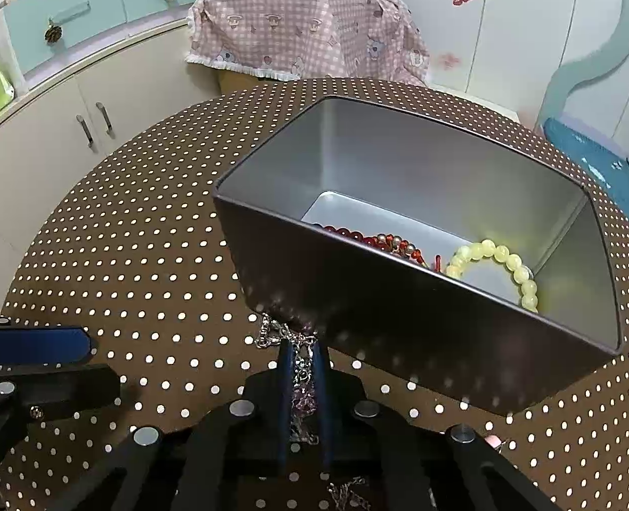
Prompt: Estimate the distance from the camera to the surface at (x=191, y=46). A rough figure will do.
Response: 80 cm

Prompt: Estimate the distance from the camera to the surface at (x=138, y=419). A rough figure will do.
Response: 11 cm

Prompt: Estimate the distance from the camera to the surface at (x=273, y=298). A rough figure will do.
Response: 12 cm

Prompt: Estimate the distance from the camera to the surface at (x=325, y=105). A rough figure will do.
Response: 15 cm

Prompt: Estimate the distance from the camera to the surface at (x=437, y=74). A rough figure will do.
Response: 121 cm

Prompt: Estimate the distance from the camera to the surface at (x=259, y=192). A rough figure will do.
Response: 12 cm

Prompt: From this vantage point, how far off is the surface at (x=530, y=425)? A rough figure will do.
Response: 10 cm

